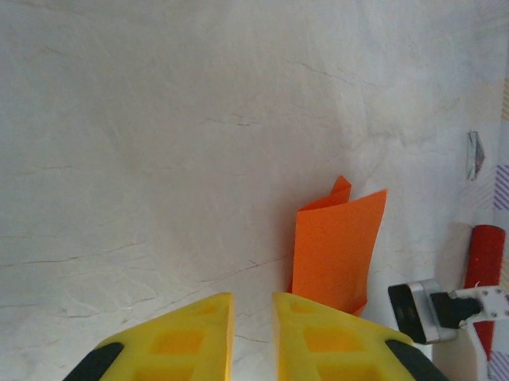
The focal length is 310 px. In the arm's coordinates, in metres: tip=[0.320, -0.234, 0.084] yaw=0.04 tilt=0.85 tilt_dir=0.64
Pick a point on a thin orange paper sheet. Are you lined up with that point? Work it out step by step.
Thin orange paper sheet: pixel (336, 230)
Spot straight below the gripper: (152, 269)
Gap right in the picture ≈ 0.130 m
Gap up in the picture ≈ 0.006 m
Picture right, in the arm's axes = (cos(yaw), sin(yaw)) = (cos(0.04), sin(0.04)) = (0.999, 0.040)
Picture up, in the arm's axes = (-sin(yaw), cos(yaw)) = (-0.040, 0.999)
Move = gap right × picture right + gap up × picture up = 0.130 × (0.999, 0.040) + 0.006 × (-0.040, 0.999) = (0.130, 0.011) m
New position = tip + move = (0.320, -0.234) + (0.130, 0.011) = (0.450, -0.223) m
Length of the move = √(0.130² + 0.011²) = 0.130 m
Lined up (within 0.02 m)? 0.130 ≥ 0.02, so no
